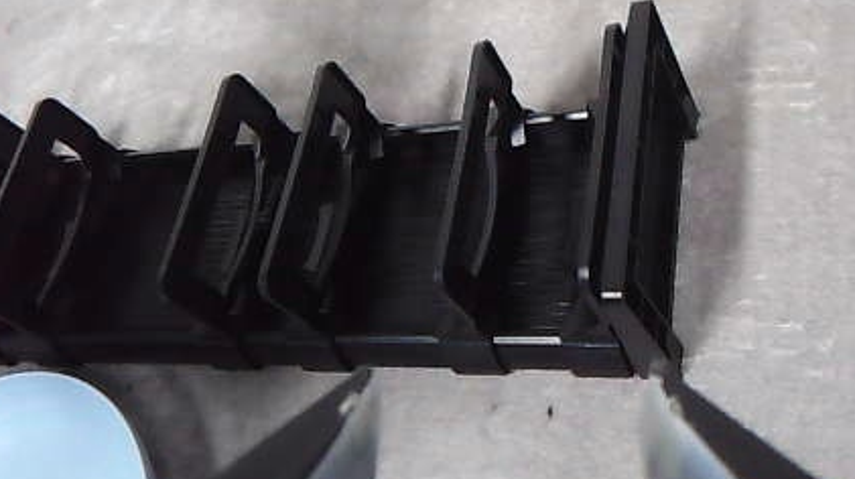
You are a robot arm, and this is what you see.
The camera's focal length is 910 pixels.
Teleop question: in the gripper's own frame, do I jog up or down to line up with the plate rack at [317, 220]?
Down.
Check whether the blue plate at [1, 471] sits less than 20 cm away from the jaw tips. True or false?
false
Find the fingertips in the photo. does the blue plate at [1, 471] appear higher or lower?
Lower.
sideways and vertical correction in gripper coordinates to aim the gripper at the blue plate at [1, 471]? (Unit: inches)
Left by 9.8 in, down by 8.1 in.
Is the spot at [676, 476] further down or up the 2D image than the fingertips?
Down.
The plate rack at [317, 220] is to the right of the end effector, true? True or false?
false
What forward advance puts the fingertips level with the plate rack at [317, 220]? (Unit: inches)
About 9.7 in.
